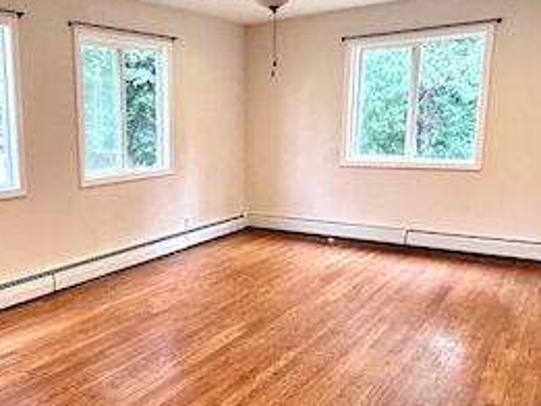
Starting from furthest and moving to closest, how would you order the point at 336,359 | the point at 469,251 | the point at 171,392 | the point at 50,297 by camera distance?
the point at 469,251 → the point at 50,297 → the point at 336,359 → the point at 171,392

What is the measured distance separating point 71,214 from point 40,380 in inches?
74.0

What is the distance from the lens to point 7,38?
142 inches

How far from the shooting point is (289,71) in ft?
21.0

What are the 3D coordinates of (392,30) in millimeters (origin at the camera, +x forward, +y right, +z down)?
(5836, 1081, -1690)

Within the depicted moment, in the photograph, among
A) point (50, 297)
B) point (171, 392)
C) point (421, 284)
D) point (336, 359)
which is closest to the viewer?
point (171, 392)

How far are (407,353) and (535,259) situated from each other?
270cm

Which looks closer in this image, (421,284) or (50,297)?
(50,297)

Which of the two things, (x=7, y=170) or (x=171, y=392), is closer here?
(x=171, y=392)

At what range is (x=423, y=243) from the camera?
19.8 ft

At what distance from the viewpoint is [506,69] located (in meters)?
5.52

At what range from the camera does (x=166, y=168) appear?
546 centimetres

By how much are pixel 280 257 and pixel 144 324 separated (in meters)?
2.17

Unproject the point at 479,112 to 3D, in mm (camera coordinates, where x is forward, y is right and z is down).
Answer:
(5665, 1793, -820)

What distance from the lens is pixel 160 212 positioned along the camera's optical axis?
5.40m

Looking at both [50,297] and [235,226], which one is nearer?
[50,297]

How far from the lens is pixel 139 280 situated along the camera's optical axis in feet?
15.0

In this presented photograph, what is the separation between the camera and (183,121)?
18.5 feet

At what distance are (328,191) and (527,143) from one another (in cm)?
185

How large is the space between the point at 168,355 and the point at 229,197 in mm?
3615

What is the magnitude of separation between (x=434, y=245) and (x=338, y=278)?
153 cm

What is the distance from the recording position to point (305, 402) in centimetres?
272

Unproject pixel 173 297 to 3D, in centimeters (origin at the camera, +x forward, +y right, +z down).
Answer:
(416, -80, 74)
